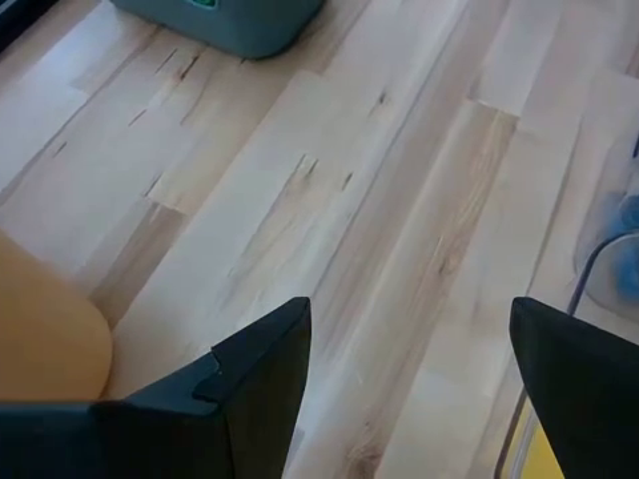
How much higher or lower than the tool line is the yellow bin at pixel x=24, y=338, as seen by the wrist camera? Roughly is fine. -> 31mm down
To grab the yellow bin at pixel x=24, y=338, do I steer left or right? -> Left
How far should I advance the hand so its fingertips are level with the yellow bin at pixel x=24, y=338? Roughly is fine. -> 37mm
